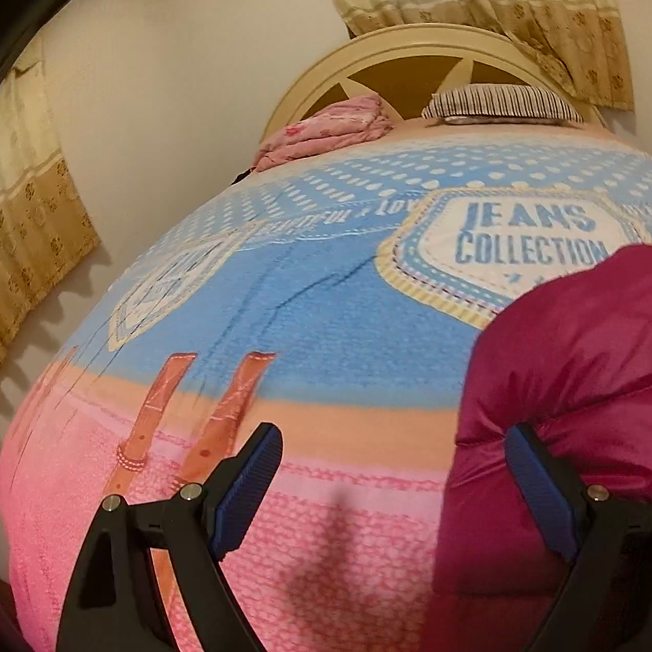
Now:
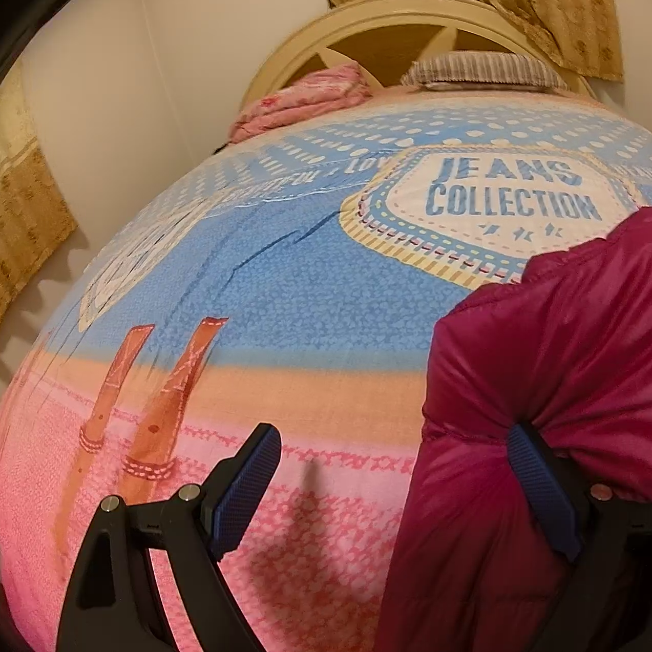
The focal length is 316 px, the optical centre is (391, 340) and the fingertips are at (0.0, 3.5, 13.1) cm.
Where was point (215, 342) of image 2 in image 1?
[265, 376]
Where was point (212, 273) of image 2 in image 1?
[254, 309]
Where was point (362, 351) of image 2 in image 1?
[405, 390]
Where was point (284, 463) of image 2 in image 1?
[338, 486]
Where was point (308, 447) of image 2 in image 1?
[359, 472]
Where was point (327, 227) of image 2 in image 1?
[364, 272]
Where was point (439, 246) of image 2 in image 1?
[469, 295]
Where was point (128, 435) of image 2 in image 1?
[175, 457]
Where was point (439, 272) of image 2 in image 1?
[470, 320]
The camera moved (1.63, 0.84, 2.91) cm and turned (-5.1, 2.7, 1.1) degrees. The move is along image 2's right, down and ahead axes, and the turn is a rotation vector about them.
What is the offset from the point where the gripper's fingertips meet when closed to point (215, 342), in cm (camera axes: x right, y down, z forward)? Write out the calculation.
Match in image 1: (265, 376)
Lens distortion: too large to triangulate
Estimated depth ≈ 20.6 cm
Right of the camera ≈ -12.9 cm
Down from the camera ≈ 0.1 cm
Offset = (right, down, depth) - fingertips = (-12.9, 0.1, 20.6) - (0.0, 3.5, 13.1) = (-12.9, -3.4, 7.5) cm
Is that point where the fingertips would close? no
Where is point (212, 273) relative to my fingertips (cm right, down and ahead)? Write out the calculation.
Match in image 1: (254, 309)
Lens distortion: too large to triangulate
Estimated depth ≈ 26.9 cm
Right of the camera ≈ -17.5 cm
Down from the camera ≈ -6.6 cm
Offset = (right, down, depth) - fingertips = (-17.5, -6.6, 26.9) - (0.0, 3.5, 13.1) = (-17.5, -10.1, 13.8) cm
Is that point where the fingertips would close? no
